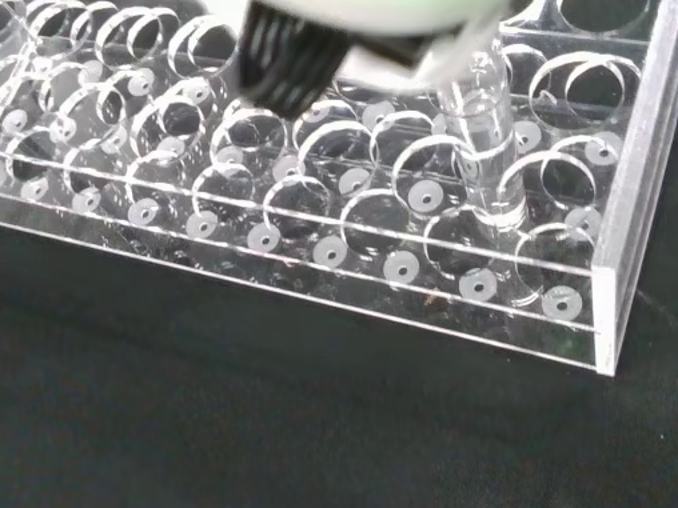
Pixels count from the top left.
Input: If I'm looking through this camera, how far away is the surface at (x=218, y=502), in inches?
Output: 9.2 in
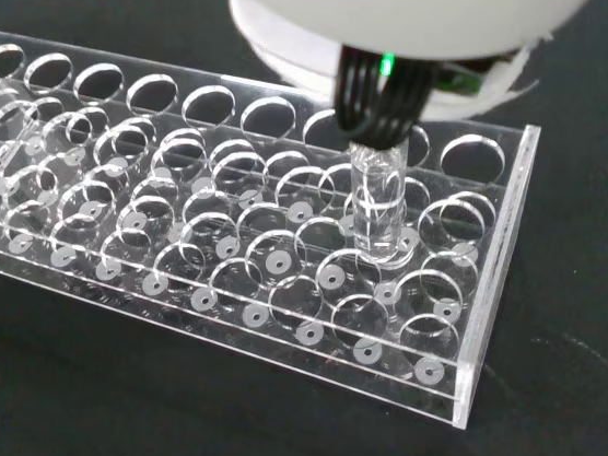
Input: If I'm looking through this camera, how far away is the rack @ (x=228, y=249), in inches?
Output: 10.5 in
